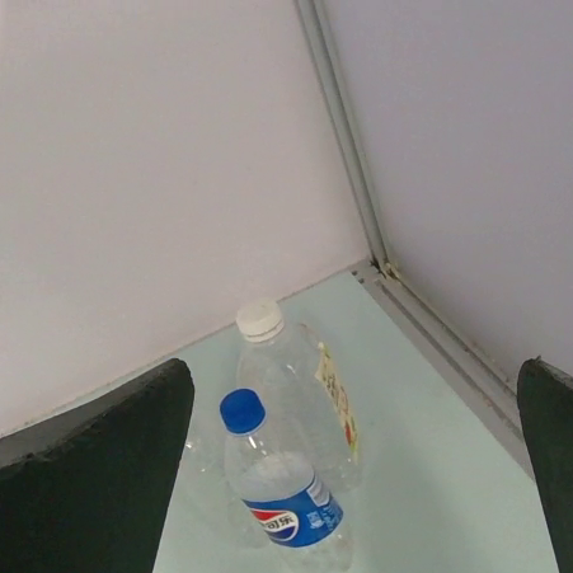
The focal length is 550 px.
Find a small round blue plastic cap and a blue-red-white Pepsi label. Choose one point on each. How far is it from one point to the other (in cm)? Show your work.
Small round blue plastic cap: at (240, 407), depth ≈ 46.2 cm
Blue-red-white Pepsi label: at (300, 520), depth ≈ 46.1 cm
Offset across the image ≈ 10.8 cm
Depth offset = 46.2 - 46.1 = 0.1 cm
Distance = sqrt(offset across the image^2 + depth offset^2) = sqrt(10.8^2 + 0.1^2) = 10.8 cm
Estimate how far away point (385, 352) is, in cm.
74.5
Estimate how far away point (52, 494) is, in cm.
8.3
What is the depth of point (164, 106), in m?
0.730
